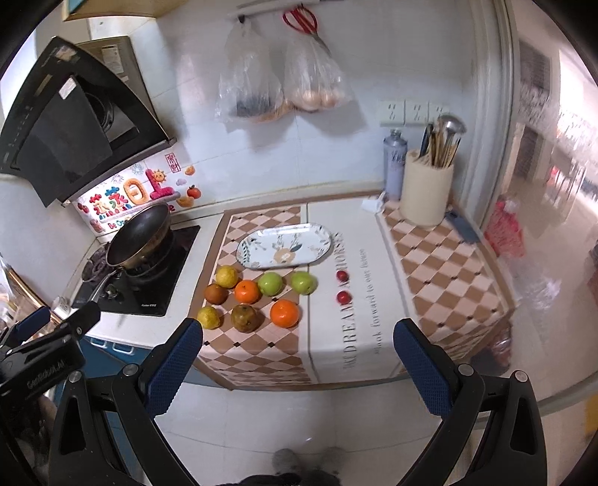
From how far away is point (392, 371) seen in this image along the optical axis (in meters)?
0.571

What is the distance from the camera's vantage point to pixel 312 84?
0.469 m

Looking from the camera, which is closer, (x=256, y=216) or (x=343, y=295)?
(x=343, y=295)

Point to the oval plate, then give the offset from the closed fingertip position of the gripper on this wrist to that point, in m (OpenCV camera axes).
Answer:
(284, 245), offset (-0.039, -0.063, 0.556)

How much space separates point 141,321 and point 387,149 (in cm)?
94.5

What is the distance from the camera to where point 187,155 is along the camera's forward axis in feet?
2.324

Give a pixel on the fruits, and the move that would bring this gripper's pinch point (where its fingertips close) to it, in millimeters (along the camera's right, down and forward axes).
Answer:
[258, 295], offset (-98, 66, 432)

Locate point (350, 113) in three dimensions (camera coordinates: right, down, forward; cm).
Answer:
(16.7, -43.9, 61.1)

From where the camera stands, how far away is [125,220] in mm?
915

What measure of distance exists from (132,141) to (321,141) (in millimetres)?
643

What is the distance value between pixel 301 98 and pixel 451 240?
0.589 metres

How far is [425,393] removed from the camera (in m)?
0.071

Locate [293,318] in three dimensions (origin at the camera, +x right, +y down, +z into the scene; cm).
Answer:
(-0.9, 14.2, 49.3)

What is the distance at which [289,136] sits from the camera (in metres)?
0.678

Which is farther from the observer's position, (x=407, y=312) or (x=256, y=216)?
(x=256, y=216)

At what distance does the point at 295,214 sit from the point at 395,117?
48.1 cm

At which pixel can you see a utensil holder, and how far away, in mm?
(426,194), 560 mm

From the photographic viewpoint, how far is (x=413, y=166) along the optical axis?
541 millimetres

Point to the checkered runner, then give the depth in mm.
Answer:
(258, 359), 494 mm

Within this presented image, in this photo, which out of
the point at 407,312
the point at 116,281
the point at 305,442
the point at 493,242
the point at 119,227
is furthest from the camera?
the point at 119,227

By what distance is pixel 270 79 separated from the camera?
480 millimetres
